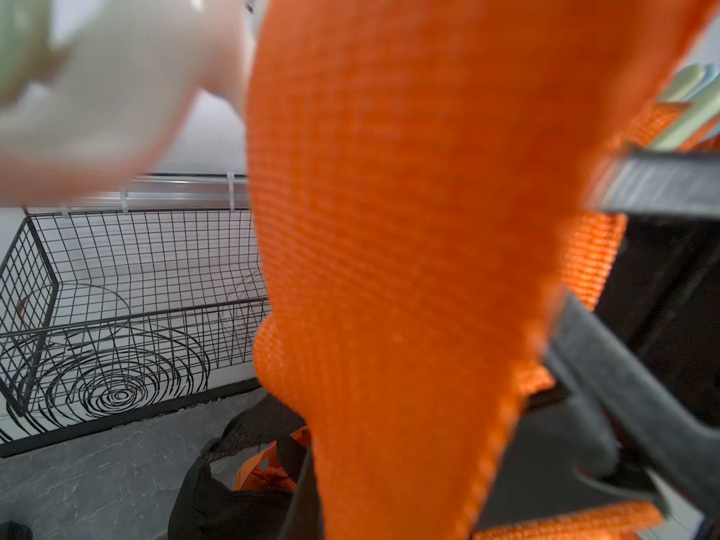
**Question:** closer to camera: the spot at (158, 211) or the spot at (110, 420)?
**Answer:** The spot at (158, 211) is in front.

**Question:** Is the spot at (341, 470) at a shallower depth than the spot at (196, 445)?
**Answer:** Yes

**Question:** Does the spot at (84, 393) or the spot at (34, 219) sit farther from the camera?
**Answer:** The spot at (84, 393) is the farther one.

